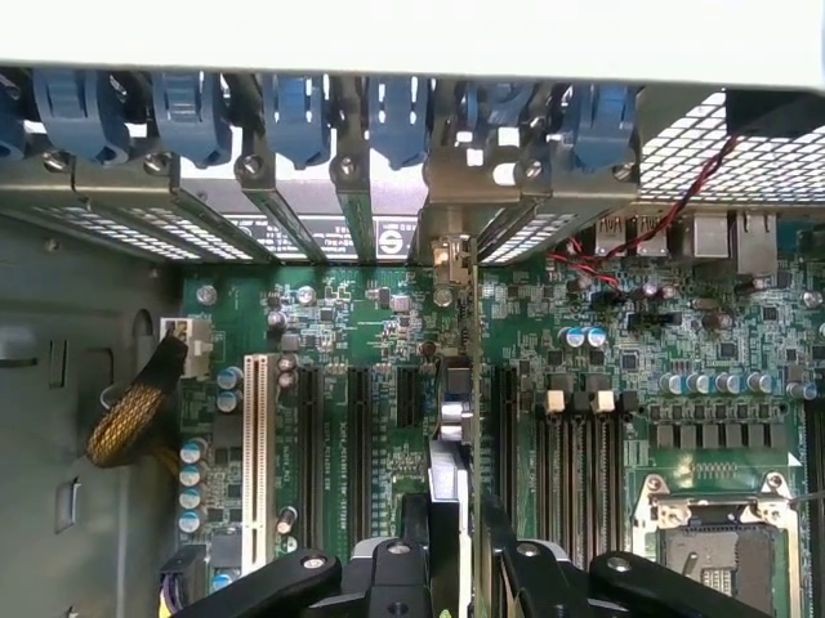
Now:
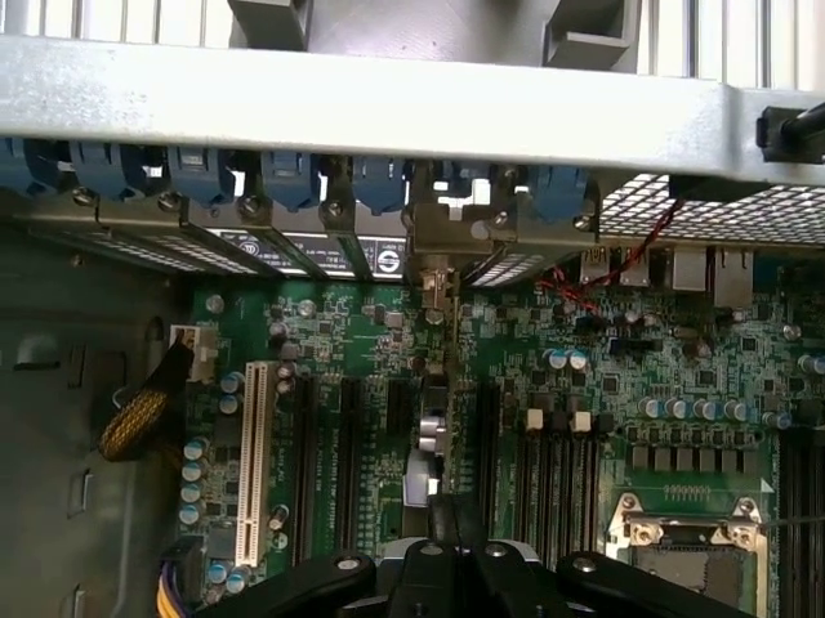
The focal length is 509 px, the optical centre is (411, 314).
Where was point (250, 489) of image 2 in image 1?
[255, 492]
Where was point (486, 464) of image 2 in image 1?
[506, 451]
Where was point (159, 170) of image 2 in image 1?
[144, 128]
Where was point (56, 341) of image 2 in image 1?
[32, 336]
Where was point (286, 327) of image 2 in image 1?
[285, 316]
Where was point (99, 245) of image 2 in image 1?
[77, 226]
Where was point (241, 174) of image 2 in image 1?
[239, 130]
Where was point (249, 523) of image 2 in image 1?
[255, 528]
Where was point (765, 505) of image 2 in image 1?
[793, 479]
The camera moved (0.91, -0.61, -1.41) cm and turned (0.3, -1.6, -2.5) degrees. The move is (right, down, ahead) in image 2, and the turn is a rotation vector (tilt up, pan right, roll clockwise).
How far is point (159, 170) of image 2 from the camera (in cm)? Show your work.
In image 1: (144, 128)
Lens distortion: small
Corrected for the turn = (144, 128) rotated by (-0.3, 1.6, 2.5) degrees = (170, 123)
Disparity in y = 123 - 170 = -47 px
Pixels from centre = 123 - 314 = -191 px
Depth = (focal length * move down - pixels from centre * move ahead) / disparity = (509 * (-0.61) - (-191) * (-1.41)) / (-47) = (-310.49 - 269.31) / (-47) = -579.8 / (-47) = 12.3 cm
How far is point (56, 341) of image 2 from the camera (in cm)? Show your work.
In image 1: (32, 336)
Lens distortion: small
Corrected for the turn = (32, 336) rotated by (-0.3, 1.6, 2.5) degrees = (53, 322)
Disparity in y = 322 - 341 = -19 px
Pixels from centre = 322 - 314 = 8 px
Depth = (focal length * move down - pixels from centre * move ahead) / disparity = (509 * (-0.61) - 8 * (-1.41)) / (-19) = (-310.49 - (-11.28)) / (-19) = -299.21 / (-19) = 15.7 cm
